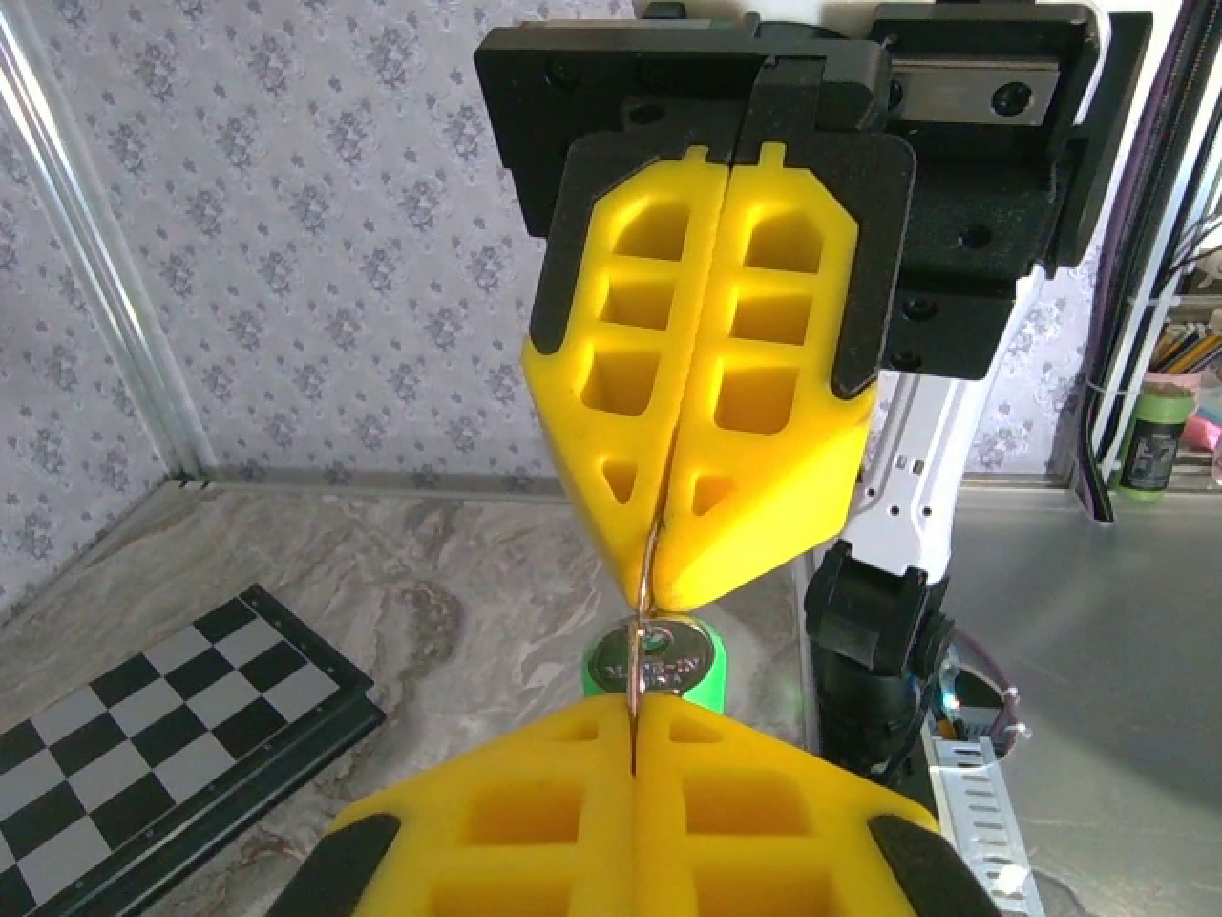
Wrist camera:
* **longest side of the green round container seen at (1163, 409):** 115 millimetres.
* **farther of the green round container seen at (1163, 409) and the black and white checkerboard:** The green round container.
